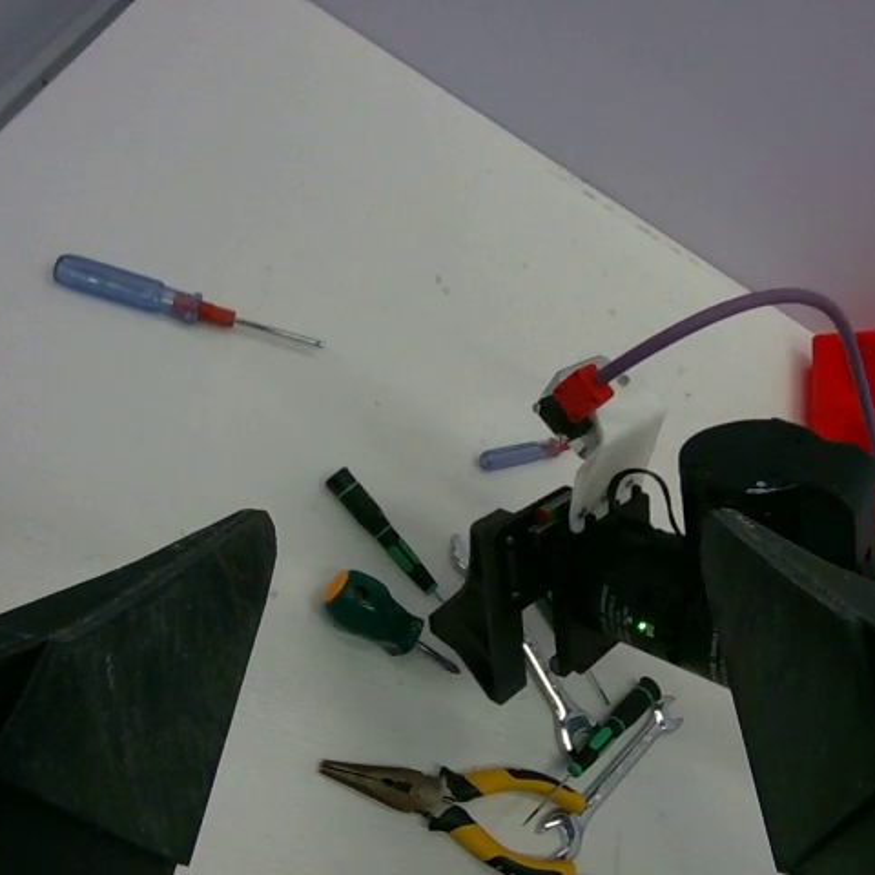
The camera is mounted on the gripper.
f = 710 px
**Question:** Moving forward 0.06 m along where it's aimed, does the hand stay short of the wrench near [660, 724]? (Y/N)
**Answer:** Y

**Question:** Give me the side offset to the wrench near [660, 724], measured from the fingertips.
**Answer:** Right: 0.111 m

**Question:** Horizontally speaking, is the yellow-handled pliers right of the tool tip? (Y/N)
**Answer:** N

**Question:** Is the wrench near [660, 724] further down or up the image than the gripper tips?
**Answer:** Down

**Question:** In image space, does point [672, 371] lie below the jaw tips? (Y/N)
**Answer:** N

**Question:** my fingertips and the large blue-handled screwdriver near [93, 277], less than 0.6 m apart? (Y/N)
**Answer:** Y

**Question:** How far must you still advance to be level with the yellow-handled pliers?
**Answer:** 0.019 m

